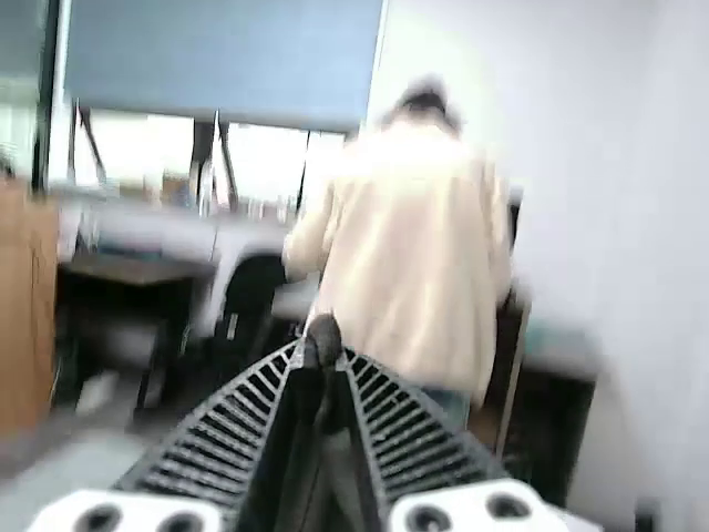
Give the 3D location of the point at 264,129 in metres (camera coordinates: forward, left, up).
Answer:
(2.230, 0.349, 0.587)

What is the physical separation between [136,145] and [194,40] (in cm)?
55.7

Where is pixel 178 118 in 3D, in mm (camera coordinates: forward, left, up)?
(2320, 753, 660)

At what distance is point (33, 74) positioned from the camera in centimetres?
241.6

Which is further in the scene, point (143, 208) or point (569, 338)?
point (143, 208)

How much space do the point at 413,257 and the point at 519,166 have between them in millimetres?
1199

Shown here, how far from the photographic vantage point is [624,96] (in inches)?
71.36

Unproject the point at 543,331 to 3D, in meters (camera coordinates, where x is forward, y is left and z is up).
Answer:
(2.005, -0.793, -0.277)

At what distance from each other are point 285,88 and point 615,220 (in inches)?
55.75

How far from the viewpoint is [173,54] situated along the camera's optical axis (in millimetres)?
2295

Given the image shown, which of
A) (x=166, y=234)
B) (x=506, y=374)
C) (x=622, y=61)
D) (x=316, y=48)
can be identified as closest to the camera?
(x=506, y=374)

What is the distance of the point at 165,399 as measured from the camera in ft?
6.586

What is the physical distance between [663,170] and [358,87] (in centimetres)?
115.7

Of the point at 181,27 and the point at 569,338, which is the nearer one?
the point at 569,338

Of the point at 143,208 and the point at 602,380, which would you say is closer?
the point at 602,380

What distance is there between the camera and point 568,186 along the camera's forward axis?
6.200ft

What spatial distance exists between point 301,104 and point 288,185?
1.139ft

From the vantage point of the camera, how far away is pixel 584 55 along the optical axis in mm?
1836

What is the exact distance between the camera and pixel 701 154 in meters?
1.560

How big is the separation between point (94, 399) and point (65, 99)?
1.472 metres

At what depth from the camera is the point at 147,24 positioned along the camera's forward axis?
2317 millimetres

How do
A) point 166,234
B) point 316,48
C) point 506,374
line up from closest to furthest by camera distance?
point 506,374
point 316,48
point 166,234

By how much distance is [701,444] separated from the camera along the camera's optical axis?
5.058 ft
